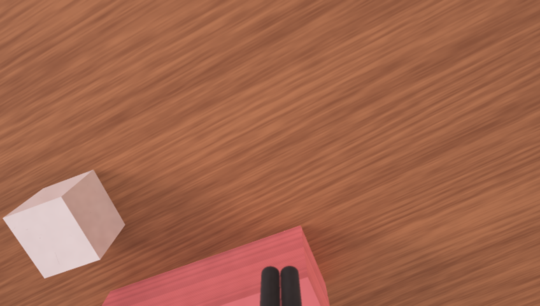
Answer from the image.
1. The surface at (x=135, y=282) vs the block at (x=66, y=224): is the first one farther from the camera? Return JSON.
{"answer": true}
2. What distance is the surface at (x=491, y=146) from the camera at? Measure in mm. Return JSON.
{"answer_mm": 183}
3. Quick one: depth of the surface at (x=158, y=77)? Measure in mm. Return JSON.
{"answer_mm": 173}
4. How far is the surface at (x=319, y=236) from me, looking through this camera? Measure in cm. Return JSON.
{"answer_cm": 20.0}
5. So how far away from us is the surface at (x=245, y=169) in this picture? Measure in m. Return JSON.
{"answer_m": 0.188}
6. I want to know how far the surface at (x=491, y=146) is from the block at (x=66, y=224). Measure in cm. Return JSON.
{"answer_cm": 20.1}
